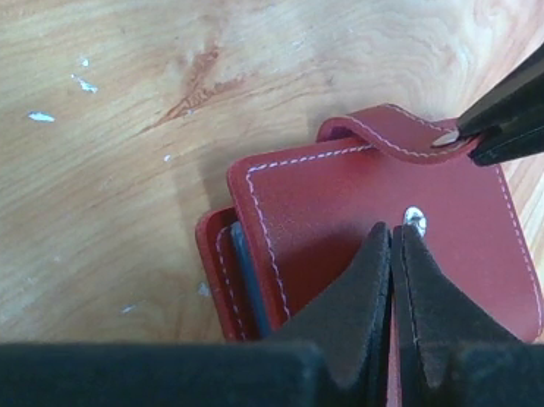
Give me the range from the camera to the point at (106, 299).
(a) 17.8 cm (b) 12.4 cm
(b)
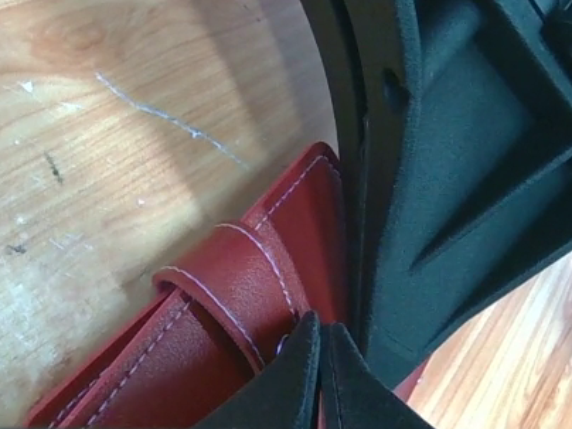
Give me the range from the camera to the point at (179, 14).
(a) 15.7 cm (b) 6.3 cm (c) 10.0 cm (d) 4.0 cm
(a)
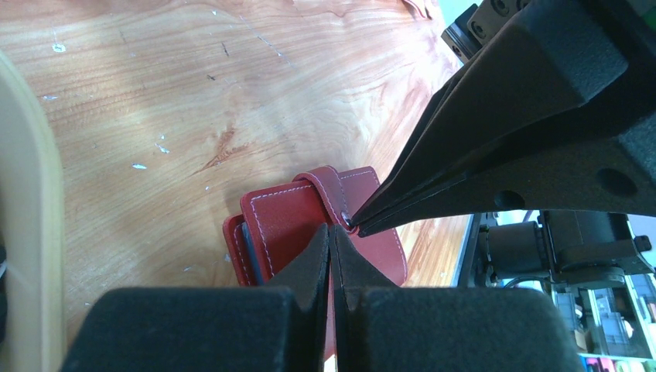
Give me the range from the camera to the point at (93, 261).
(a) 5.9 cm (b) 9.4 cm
(b)
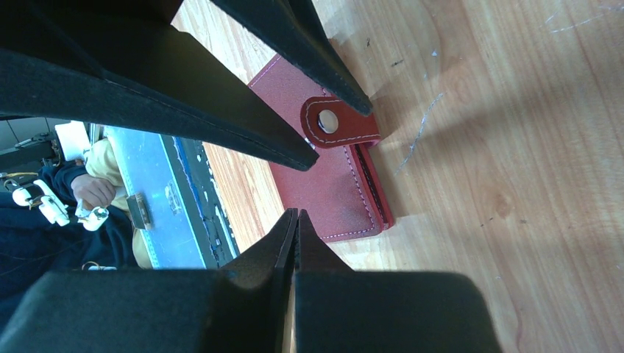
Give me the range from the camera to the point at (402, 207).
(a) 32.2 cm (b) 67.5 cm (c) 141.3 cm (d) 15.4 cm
(d)
